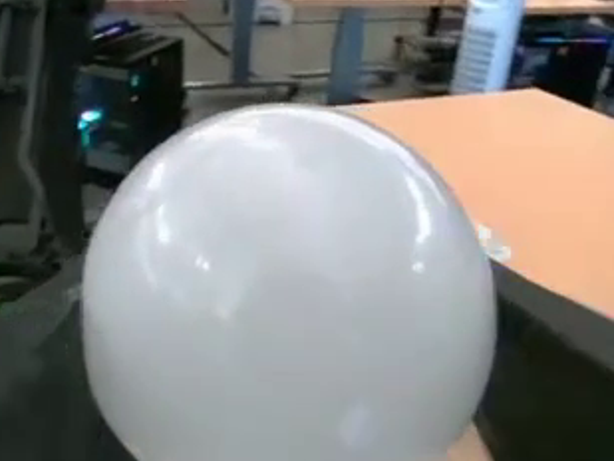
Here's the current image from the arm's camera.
How far is pixel (497,432) from where the picture was taken in millimeters? Digits only. 96
quick q: pixel (509,247) farther from cam than pixel (573,314)? yep
Which has more distance from the camera: pixel (175,350) or pixel (483,159)? pixel (483,159)
what's the real distance pixel (573,314) to pixel (497,432)
Use millimeters. Digits only. 22
